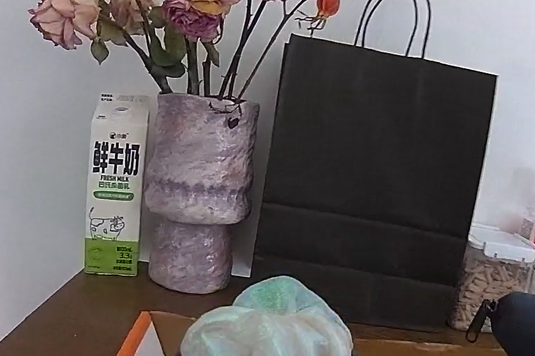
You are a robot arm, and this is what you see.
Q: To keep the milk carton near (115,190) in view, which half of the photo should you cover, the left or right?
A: right
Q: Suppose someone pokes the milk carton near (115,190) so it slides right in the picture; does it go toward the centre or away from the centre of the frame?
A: toward the centre
